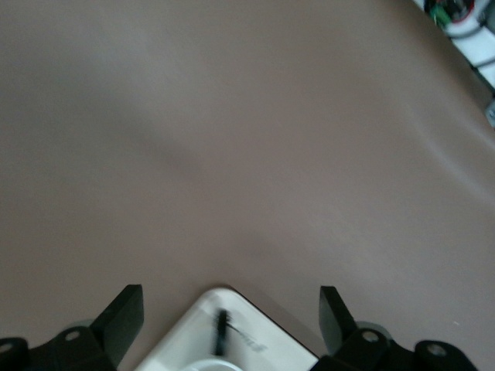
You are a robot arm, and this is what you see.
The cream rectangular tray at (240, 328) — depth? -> 41.2 centimeters.
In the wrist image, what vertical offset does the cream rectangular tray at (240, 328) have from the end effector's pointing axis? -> 15.3 centimeters down.
